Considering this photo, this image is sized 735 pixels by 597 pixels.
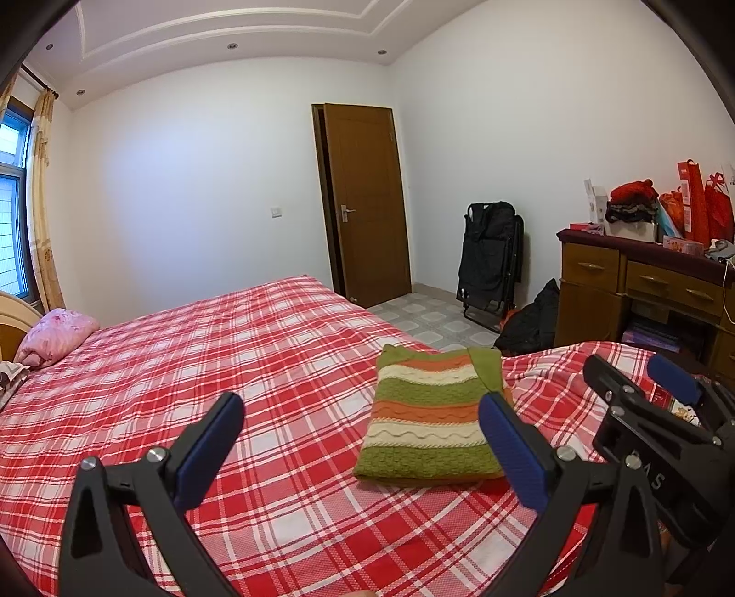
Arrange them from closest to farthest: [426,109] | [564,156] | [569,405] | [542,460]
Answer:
[542,460] → [569,405] → [564,156] → [426,109]

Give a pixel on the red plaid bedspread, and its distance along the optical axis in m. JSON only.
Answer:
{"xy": [229, 367], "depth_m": 0.627}

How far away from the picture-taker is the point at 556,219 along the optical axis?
1.344m

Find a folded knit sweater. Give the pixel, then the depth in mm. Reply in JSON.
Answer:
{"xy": [432, 413], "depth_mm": 357}

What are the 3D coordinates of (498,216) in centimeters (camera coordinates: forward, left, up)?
(168.8, -95.6, 66.4)

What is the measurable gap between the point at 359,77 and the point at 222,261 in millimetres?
2310

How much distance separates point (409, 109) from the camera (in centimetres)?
220.8

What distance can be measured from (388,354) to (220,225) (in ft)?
6.800

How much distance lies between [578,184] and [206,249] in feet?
8.717

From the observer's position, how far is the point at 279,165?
83.67 inches

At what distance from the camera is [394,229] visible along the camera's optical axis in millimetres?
2701

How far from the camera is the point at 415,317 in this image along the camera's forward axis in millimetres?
2358

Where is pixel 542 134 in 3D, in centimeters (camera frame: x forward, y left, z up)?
(120.0, -113.9, 111.1)

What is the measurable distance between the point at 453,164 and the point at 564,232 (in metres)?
1.423

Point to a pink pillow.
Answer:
[55,335]

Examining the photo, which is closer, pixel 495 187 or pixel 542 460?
pixel 542 460

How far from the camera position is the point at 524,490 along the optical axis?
0.229ft

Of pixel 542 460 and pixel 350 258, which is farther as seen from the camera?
pixel 350 258

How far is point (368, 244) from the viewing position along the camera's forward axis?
2.587 meters

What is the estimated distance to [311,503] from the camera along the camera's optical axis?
0.940 feet
